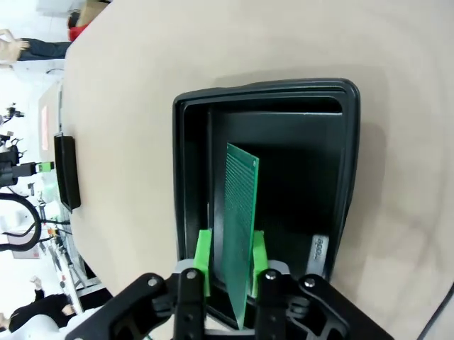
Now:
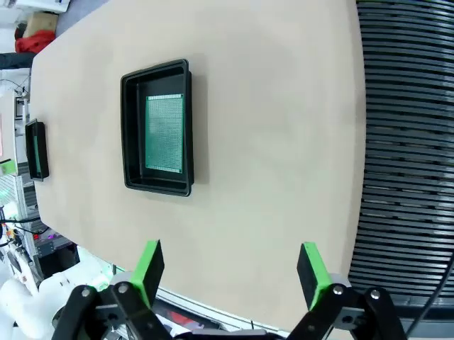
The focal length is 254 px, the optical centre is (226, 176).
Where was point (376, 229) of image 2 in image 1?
out of view
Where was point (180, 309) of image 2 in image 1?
out of view
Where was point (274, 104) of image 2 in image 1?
out of view
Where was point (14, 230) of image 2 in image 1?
[55, 230]
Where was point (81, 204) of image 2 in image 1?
[117, 261]
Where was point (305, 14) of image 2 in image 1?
out of view
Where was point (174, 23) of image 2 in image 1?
out of view
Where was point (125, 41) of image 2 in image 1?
[182, 26]
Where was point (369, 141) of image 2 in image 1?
out of view
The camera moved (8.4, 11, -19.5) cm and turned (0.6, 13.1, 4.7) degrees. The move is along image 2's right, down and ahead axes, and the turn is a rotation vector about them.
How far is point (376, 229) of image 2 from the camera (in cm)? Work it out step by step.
Same point in image 1: out of view, so can't triangulate
Depth by eye ≈ 24.6 cm
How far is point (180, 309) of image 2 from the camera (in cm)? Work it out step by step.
Same point in image 1: out of view, so can't triangulate
Depth by eye ≈ 64.5 cm
